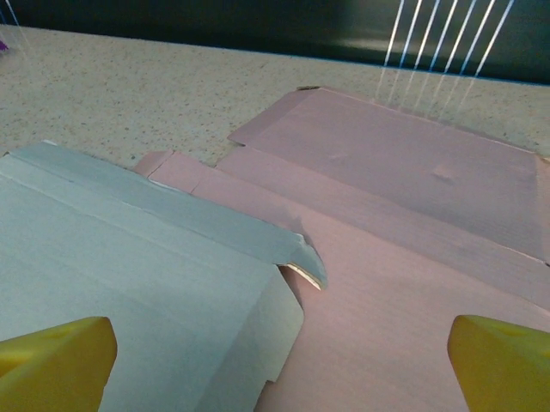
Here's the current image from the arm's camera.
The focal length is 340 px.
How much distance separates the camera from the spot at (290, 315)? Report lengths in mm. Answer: 156
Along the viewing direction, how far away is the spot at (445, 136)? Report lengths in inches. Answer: 11.4
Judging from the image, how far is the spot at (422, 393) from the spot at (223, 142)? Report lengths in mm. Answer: 217
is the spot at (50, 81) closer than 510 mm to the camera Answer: yes
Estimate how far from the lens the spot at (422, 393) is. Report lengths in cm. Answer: 13.7
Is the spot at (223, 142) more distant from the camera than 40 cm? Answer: no
